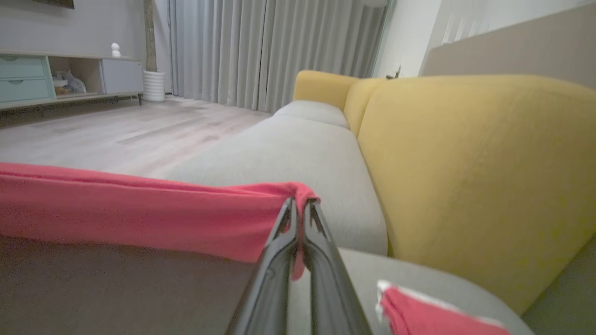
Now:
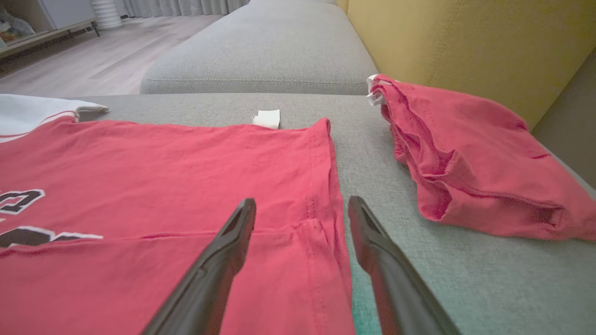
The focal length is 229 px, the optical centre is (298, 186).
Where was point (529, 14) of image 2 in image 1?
[527, 206]
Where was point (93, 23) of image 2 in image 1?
[139, 94]
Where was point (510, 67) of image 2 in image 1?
[510, 246]
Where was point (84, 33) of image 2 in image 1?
[129, 99]
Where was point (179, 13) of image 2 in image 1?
[215, 100]
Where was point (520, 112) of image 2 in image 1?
[522, 285]
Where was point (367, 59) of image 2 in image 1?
[372, 199]
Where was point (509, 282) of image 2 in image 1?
out of view
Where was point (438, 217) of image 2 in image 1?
out of view
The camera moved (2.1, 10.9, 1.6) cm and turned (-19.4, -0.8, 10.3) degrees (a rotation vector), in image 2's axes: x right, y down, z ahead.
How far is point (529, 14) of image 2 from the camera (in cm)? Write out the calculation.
Same point in image 1: (527, 206)
Lens distortion: too large to triangulate
Depth by eye: about 32.7 cm
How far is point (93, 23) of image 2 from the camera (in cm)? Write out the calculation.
Same point in image 1: (139, 94)
Lens distortion: too large to triangulate
Depth by eye: about 217.0 cm
